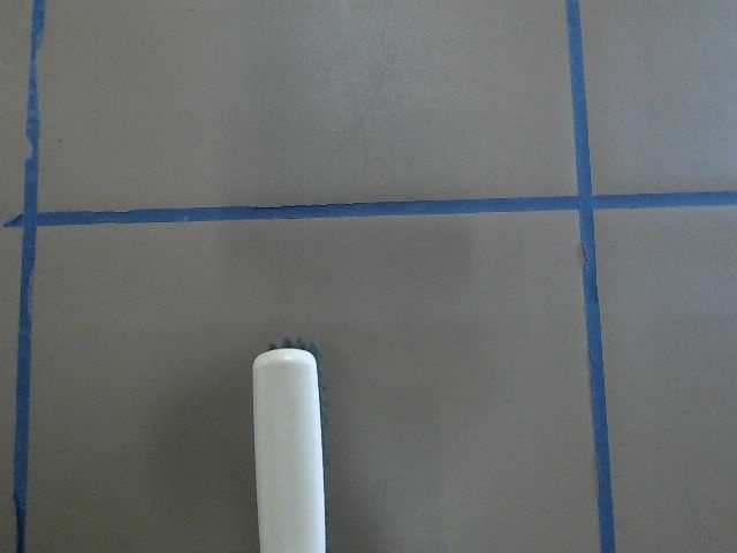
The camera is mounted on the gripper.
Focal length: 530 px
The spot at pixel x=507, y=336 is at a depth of 37.7 centimeters.
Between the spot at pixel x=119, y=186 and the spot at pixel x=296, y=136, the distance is 13.4 centimeters.
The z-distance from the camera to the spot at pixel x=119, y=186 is 38.8 centimeters.
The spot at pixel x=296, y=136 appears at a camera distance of 39.0 centimeters.
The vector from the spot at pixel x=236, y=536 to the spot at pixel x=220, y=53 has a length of 34.7 centimeters.
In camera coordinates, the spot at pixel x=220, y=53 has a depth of 39.6 centimeters.
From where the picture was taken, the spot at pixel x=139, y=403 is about 37.5 centimeters away.
